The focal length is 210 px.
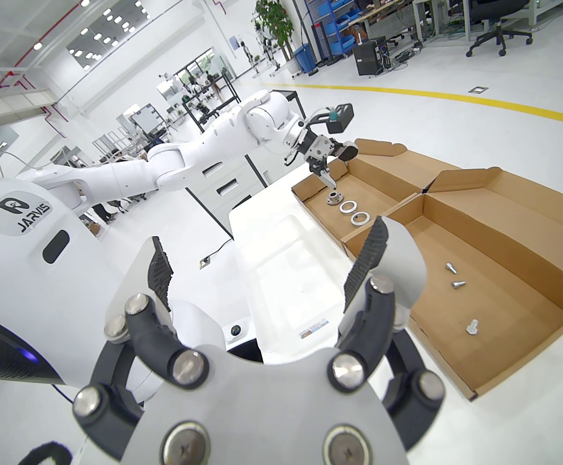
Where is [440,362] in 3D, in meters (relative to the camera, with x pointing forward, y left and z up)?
(0.290, -0.254, -0.200)

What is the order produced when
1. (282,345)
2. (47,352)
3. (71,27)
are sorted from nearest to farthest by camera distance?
(47,352), (282,345), (71,27)

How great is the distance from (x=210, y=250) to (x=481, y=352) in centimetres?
216.9

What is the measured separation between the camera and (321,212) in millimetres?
676

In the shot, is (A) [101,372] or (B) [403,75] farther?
(B) [403,75]

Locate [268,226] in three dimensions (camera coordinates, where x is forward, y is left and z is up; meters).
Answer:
(0.778, 0.012, 0.001)

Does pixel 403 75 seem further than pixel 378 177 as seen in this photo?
Yes

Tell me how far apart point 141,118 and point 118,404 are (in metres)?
5.753

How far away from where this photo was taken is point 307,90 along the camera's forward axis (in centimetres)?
419.4

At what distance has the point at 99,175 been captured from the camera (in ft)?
1.537

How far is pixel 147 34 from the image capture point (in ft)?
13.476

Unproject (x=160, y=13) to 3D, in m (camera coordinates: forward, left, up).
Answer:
(3.983, 2.234, 4.381)

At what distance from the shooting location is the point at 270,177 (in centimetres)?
112.3

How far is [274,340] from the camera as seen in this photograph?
475 mm

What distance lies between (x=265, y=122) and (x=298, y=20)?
4651 millimetres

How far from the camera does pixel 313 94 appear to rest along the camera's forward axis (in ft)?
12.786

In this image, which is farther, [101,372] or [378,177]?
[378,177]

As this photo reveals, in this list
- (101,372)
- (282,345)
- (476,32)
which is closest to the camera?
(101,372)

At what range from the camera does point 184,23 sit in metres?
4.102

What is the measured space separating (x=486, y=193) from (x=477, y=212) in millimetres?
154

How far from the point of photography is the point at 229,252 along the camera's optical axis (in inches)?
80.22

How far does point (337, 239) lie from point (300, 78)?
541.8 cm

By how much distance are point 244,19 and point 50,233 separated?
569.3 cm
